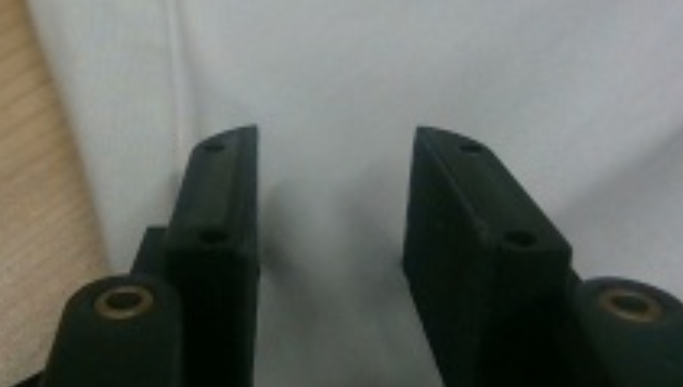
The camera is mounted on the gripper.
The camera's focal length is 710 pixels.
Q: Work out how far the spot at (x=531, y=255) is from the spot at (x=658, y=95).
A. 0.037 m
B. 0.079 m
A: B.
Q: Estimate how far the spot at (x=401, y=112) lies from the spot at (x=63, y=43) in the physical scene.
A. 0.116 m
B. 0.036 m
C. 0.208 m
D. 0.065 m
A: D.
Q: How long would a straight line from the spot at (x=502, y=372) to the spot at (x=287, y=131) be?
A. 0.130 m
B. 0.014 m
C. 0.062 m
D. 0.030 m
A: C.
Q: Is the spot at (x=401, y=112) further back in the scene than the spot at (x=531, y=255)?
A. Yes
B. No
A: A.
Q: The spot at (x=63, y=43) or the spot at (x=502, y=372), farther from camera?
A. the spot at (x=63, y=43)
B. the spot at (x=502, y=372)
A: A.
Q: How far off is the spot at (x=287, y=131) from whoever took this picture?
A. 0.292 m
B. 0.445 m
C. 0.192 m
D. 0.126 m
A: D.
Q: Nearer to camera: the spot at (x=538, y=310), or the spot at (x=658, y=95)?
A. the spot at (x=538, y=310)
B. the spot at (x=658, y=95)
A: A.
